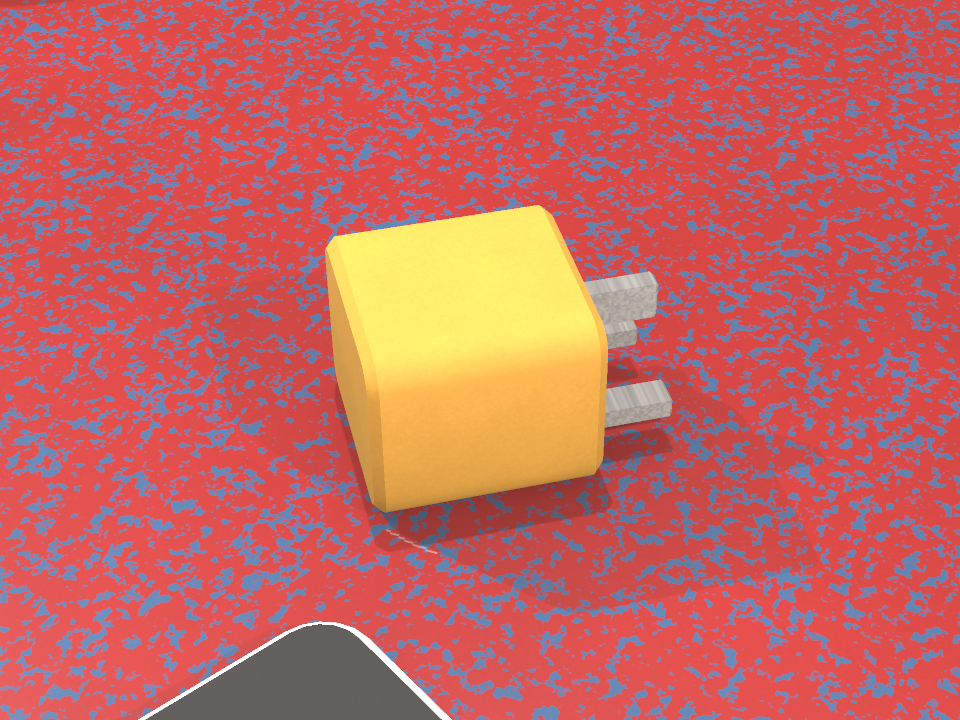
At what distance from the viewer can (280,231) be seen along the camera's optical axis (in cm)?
40.7

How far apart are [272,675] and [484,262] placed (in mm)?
86

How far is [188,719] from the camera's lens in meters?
0.294

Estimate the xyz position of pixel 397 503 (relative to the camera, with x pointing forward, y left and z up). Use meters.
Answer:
(0.334, 0.015, -0.026)

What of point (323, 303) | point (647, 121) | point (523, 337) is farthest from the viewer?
point (647, 121)

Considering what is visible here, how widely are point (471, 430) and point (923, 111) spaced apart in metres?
0.175

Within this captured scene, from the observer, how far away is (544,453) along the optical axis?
0.335 metres

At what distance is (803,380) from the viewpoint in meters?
0.367

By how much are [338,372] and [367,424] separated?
1.48 inches

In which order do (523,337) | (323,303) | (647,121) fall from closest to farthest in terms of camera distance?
(523,337) < (323,303) < (647,121)

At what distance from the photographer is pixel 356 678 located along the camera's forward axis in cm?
30.0

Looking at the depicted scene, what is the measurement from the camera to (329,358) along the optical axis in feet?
1.227

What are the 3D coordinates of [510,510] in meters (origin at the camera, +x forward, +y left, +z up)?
(0.340, -0.006, -0.028)

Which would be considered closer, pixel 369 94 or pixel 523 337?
pixel 523 337

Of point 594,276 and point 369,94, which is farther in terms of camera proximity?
point 369,94

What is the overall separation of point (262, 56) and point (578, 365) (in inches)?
6.99

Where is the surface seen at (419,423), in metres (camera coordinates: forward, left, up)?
(0.322, 0.011, -0.011)

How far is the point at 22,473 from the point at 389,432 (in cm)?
7.7

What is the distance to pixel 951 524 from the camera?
1.103 feet

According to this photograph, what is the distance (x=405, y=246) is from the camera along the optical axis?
340 mm

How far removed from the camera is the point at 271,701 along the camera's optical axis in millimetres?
296
